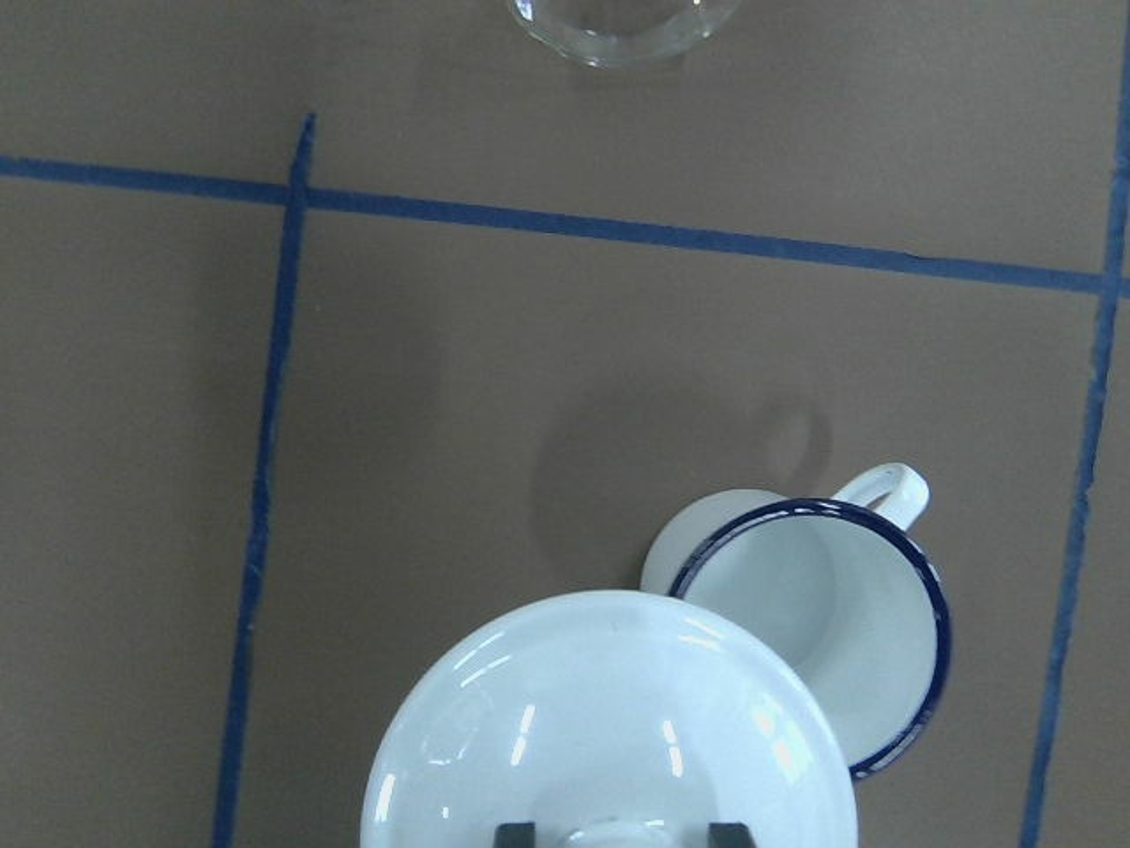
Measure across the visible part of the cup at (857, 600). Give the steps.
Physical span ~ 12.2 cm
Edge pixels: (733, 489), (944, 677)
Apparent span = sqrt((944 - 733)**2 + (677 - 489)**2) = 283 px
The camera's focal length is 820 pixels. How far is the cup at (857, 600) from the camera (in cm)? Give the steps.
Depth = focal length * physical span / apparent span = 820 * 12.2 / 283 = 35.3 cm
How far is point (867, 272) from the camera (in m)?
0.395
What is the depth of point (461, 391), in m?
0.390
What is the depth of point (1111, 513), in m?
0.403
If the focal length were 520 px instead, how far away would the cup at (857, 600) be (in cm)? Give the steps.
Depth = focal length * physical span / apparent span = 520 * 12.2 / 283 = 22.4 cm
